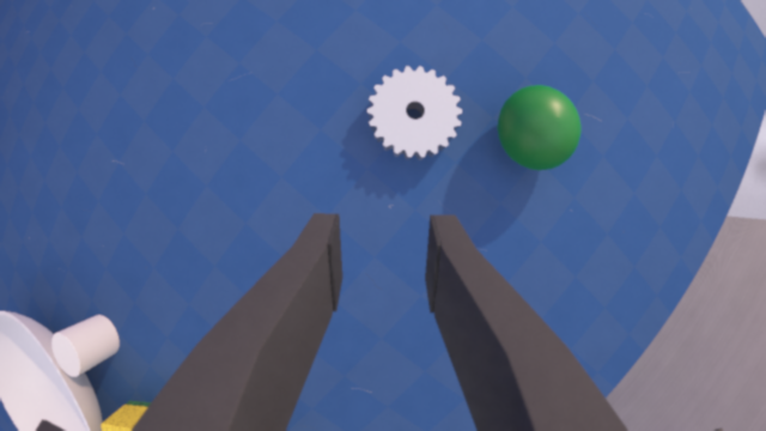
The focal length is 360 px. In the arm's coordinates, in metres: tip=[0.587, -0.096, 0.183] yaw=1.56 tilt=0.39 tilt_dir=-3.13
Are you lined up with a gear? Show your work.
Gear: pixel (418, 98)
Going straight down, the gripper lands at: (386, 224)
Error right in the image ≈ 0.015 m
Error up in the image ≈ 0.062 m
Image right, in the arm's axes = (cos(yaw), sin(yaw)) = (cos(1.56), sin(1.56)) = (0.011, 1.000)
Image up, in the arm's axes = (-sin(yaw), cos(yaw)) = (-1.000, 0.011)
Move = error right × image right + error up × image up = 0.015 × (0.011, 1.000) + 0.062 × (-1.000, 0.011) = (-0.062, 0.016) m
New position = tip + move = (0.587, -0.096) + (-0.062, 0.016) = (0.525, -0.080) m
Length of the move = √((-0.062)² + 0.016²) = 0.064 m
Lined up (within 0.02 m)? 0.064 ≥ 0.02, so no
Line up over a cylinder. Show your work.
Cylinder: pixel (85, 345)
Going straight down, the gripper lands at: (386, 224)
Error right in the image ≈ -0.191 m
Error up in the image ≈ -0.080 m
Image right, in the arm's axes = (cos(yaw), sin(yaw)) = (cos(1.56), sin(1.56)) = (0.011, 1.000)
Image up, in the arm's axes = (-sin(yaw), cos(yaw)) = (-1.000, 0.011)
Move = error right × image right + error up × image up = -0.191 × (0.011, 1.000) + (-0.080) × (-1.000, 0.011) = (0.078, -0.192) m
New position = tip + move = (0.587, -0.096) + (0.078, -0.192) = (0.665, -0.288) m
Length of the move = √(0.078² + (-0.192)²) = 0.207 m
Already lined up (within 0.02 m)? 0.207 ≥ 0.02, so no
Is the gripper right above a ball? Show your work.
Ball: pixel (539, 127)
Going straight down, the gripper lands at: (386, 224)
Error right in the image ≈ 0.067 m
Error up in the image ≈ 0.047 m
Image right, in the arm's axes = (cos(yaw), sin(yaw)) = (cos(1.56), sin(1.56)) = (0.011, 1.000)
Image up, in the arm's axes = (-sin(yaw), cos(yaw)) = (-1.000, 0.011)
Move = error right × image right + error up × image up = 0.067 × (0.011, 1.000) + 0.047 × (-1.000, 0.011) = (-0.046, 0.068) m
New position = tip + move = (0.587, -0.096) + (-0.046, 0.068) = (0.541, -0.028) m
Length of the move = √((-0.046)² + 0.068²) = 0.082 m
Lined up (within 0.02 m)? 0.082 ≥ 0.02, so no
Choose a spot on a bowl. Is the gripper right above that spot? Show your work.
Bowl: pixel (41, 380)
Going straight down, the gripper lands at: (386, 224)
Error right in the image ≈ -0.318 m
Error up in the image ≈ -0.153 m
Image right, in the arm's axes = (cos(yaw), sin(yaw)) = (cos(1.56), sin(1.56)) = (0.011, 1.000)
Image up, in the arm's axes = (-sin(yaw), cos(yaw)) = (-1.000, 0.011)
Move = error right × image right + error up × image up = -0.318 × (0.011, 1.000) + (-0.153) × (-1.000, 0.011) = (0.150, -0.320) m
New position = tip + move = (0.587, -0.096) + (0.150, -0.320) = (0.737, -0.416) m
Length of the move = √(0.150² + (-0.320)²) = 0.353 m
Lined up (within 0.02 m)? 0.353 ≥ 0.02, so no
